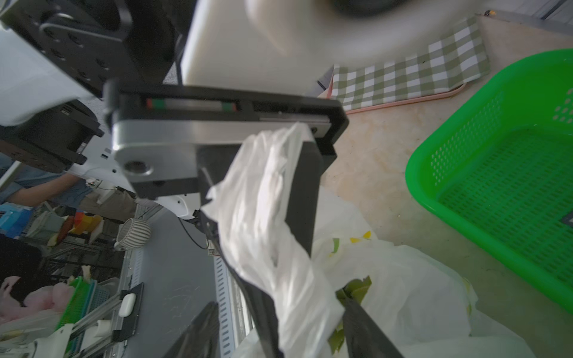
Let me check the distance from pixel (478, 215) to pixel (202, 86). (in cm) 39.6 cm.
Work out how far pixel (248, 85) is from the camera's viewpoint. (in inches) 3.1 in.
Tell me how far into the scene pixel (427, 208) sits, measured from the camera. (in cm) 26.2 cm.
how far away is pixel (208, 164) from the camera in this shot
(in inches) 2.6 in.
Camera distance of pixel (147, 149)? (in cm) 6.3 cm.
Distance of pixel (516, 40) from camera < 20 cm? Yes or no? No.
